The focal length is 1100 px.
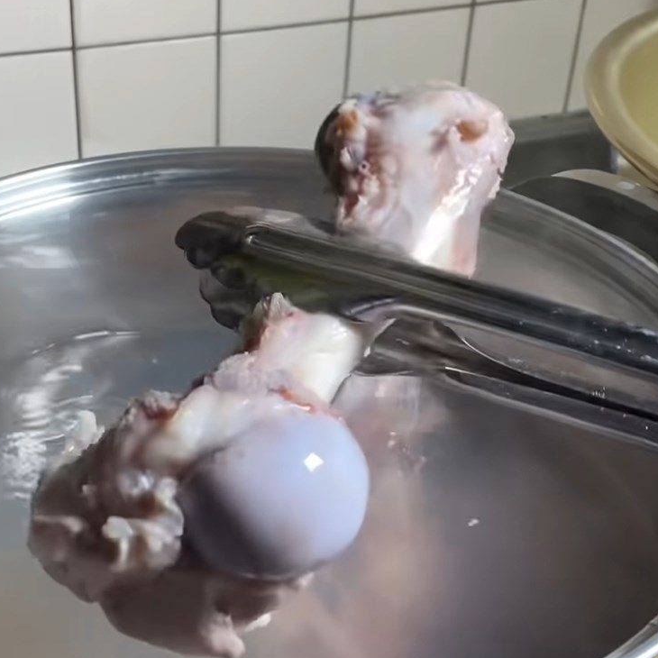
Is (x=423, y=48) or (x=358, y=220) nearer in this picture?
(x=358, y=220)

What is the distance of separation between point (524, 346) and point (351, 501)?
0.14m

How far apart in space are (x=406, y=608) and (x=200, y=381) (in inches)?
5.7

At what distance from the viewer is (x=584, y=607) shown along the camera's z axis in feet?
1.51

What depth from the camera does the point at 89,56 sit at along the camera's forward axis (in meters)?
0.70

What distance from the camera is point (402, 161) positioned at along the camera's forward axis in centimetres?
49

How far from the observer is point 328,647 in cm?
44

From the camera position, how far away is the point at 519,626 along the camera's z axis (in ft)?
1.50

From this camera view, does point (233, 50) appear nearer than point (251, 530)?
No

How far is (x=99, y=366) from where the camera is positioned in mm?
554

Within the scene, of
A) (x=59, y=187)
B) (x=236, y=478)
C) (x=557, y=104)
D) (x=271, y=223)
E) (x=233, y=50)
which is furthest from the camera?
(x=557, y=104)

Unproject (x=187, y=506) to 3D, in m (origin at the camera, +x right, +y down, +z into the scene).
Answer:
(-0.04, 0.06, 0.35)

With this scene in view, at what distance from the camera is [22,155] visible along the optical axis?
0.72 metres

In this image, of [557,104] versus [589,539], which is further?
[557,104]

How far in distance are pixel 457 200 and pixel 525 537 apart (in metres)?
0.16

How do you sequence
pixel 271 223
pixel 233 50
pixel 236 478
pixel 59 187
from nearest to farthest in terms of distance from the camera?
pixel 236 478, pixel 271 223, pixel 59 187, pixel 233 50

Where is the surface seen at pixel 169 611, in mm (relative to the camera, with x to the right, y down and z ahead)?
(-54, 96, 373)

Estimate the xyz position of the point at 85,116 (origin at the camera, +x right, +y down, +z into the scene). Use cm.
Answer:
(-16, -14, 73)

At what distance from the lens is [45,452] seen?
1.66ft

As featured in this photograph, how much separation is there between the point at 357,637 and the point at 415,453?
0.33 feet

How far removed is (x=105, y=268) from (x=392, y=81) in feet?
1.07

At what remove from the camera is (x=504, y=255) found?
584 mm

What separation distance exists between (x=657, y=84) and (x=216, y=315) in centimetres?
40
